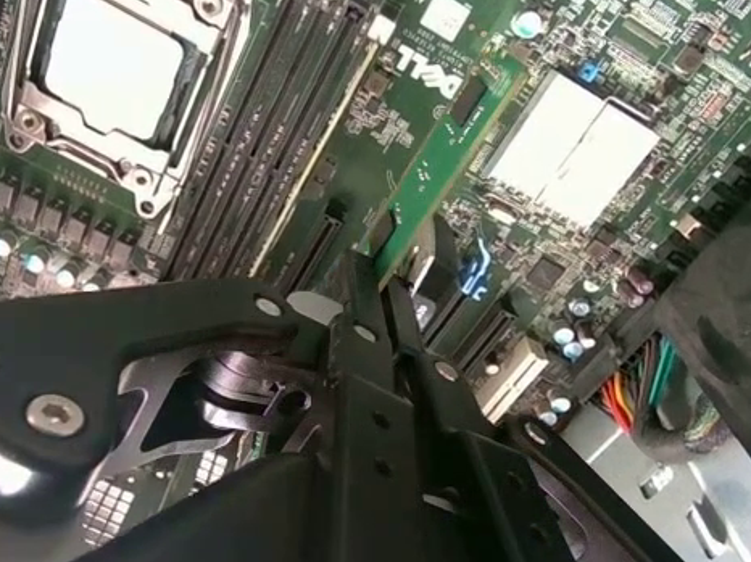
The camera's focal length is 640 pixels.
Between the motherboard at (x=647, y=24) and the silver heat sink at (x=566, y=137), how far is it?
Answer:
0.043 m
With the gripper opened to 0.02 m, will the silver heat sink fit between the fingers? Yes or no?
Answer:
No
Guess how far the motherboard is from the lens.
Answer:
0.210 m
